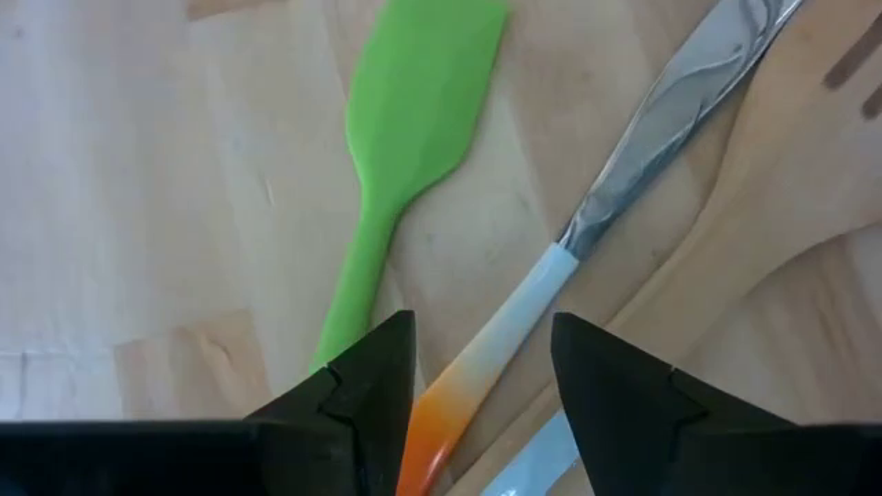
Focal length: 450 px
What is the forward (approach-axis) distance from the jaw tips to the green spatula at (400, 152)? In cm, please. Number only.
3.7
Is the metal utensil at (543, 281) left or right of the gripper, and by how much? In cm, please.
right 1.8
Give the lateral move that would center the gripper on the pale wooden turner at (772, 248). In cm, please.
right 8.4
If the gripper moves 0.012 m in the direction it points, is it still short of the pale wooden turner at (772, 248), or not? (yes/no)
yes
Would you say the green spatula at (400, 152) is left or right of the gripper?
left
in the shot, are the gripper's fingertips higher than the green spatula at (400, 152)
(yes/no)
no
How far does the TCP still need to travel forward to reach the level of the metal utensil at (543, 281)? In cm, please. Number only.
2.2
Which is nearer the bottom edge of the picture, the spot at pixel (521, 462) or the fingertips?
the spot at pixel (521, 462)
